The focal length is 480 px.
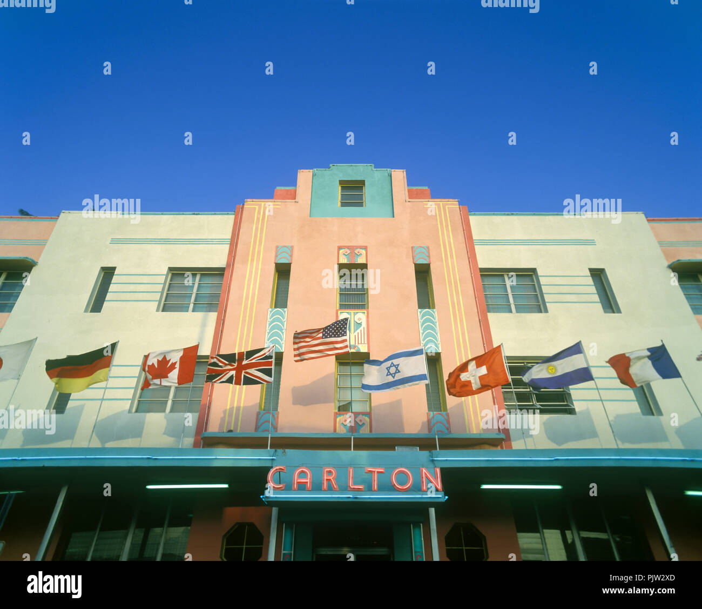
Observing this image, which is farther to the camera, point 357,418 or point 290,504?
point 357,418

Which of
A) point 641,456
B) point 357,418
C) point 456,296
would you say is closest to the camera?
point 641,456

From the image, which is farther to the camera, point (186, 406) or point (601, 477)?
point (186, 406)

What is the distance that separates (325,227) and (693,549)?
14.8 m

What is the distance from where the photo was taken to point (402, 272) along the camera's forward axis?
17078mm

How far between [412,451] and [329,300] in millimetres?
6433

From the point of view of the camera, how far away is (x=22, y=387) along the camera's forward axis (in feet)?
48.0

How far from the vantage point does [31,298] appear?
16.7 meters

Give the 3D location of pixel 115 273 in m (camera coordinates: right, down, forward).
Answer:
(-8.58, -1.12, 17.34)

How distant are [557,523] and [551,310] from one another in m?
6.94

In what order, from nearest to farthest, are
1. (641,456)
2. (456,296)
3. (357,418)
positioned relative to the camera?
(641,456), (357,418), (456,296)

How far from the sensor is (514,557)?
12.2m

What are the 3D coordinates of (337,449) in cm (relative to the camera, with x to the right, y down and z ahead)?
(-38, 396, 1296)

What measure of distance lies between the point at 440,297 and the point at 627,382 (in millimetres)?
6126

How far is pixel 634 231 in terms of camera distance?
61.7 ft

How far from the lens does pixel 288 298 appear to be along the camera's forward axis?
1652cm

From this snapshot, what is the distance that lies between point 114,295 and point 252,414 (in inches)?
278

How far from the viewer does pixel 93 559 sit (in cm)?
1232

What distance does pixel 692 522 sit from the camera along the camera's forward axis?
500 inches

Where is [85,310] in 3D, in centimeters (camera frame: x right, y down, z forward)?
(-919, 21, 1644)

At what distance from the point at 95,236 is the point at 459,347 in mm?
14421

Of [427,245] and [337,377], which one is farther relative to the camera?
[427,245]

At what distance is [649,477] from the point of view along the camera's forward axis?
37.9 feet
